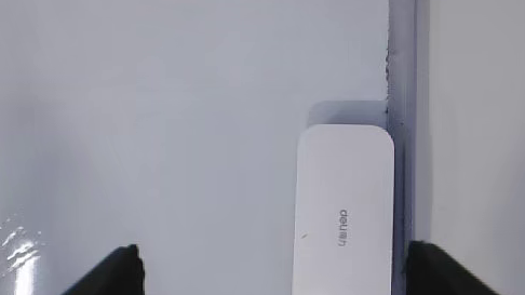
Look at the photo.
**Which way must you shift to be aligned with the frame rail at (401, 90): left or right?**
right

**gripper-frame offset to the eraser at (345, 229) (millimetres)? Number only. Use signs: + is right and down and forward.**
(49, 98, 183)

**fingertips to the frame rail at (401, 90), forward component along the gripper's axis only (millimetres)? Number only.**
248

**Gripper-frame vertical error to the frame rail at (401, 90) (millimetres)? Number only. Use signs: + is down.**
28

